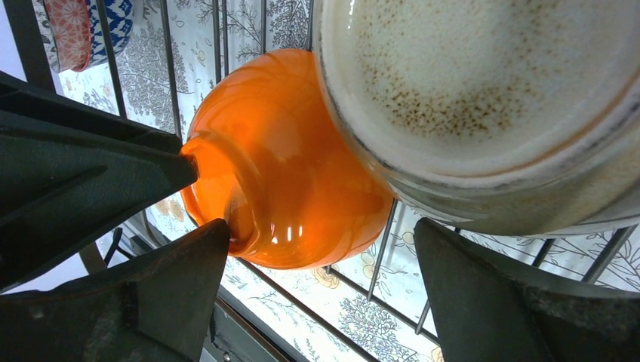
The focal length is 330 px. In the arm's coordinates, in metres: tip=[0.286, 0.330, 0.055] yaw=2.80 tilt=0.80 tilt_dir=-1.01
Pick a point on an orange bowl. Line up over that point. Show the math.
Orange bowl: at (287, 173)
Spot straight below the gripper: (321, 224)
Offset right in the picture ~ -0.001 m
Offset up in the picture ~ 0.030 m
Picture right, in the arm's axes = (cos(yaw), sin(yaw)) = (cos(2.80), sin(2.80)) = (-0.942, 0.335)
Picture up, in the arm's axes = (-sin(yaw), cos(yaw)) = (-0.335, -0.942)
Move = offset right * picture right + offset up * picture up = -0.001 * (-0.942, 0.335) + 0.030 * (-0.335, -0.942) = (-0.009, -0.029) m
Target = tip + move = (0.286, 0.330) + (-0.009, -0.029) = (0.277, 0.301) m
Distance to move = sqrt((-0.009)**2 + (-0.029)**2) = 0.030 m
Lined up already (within 0.02 m)? 0.030 >= 0.02, so no
